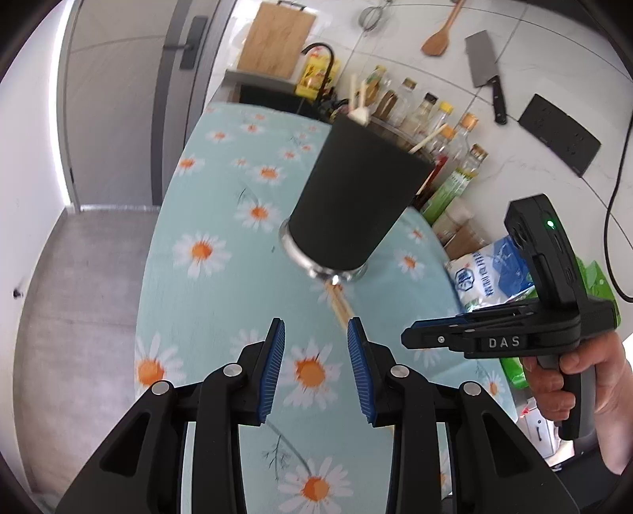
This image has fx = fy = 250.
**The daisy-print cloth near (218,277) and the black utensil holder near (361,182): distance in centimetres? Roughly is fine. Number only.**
16

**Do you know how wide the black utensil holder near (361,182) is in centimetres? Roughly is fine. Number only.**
10

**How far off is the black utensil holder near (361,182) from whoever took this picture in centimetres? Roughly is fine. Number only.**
20

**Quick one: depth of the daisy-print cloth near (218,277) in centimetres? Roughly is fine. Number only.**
22

